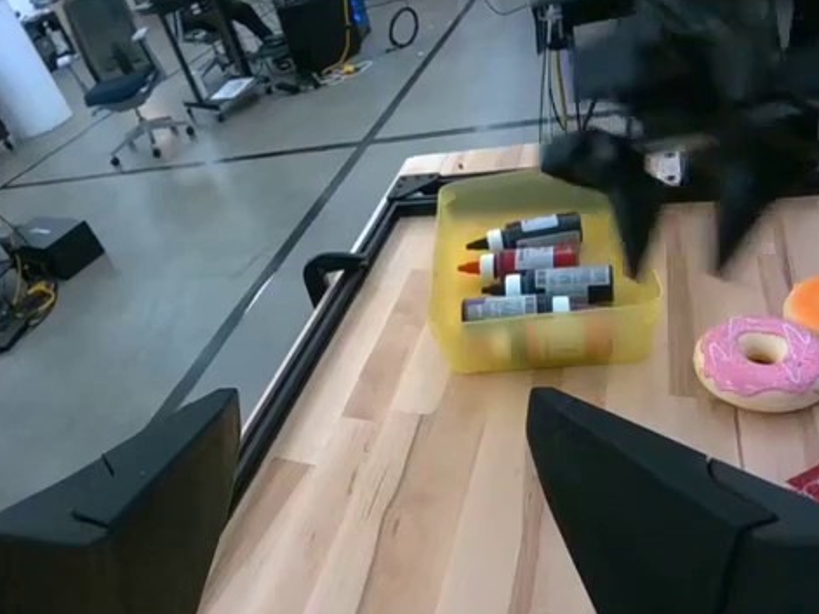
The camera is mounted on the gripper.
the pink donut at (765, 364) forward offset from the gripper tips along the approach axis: 27.7 cm
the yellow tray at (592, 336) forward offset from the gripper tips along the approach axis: 32.9 cm
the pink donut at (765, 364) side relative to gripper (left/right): right
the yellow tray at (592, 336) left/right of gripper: right
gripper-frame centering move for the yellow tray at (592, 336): right: 19.9 cm, down: 12.2 cm
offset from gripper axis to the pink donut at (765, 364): right: 30.6 cm, down: 12.3 cm
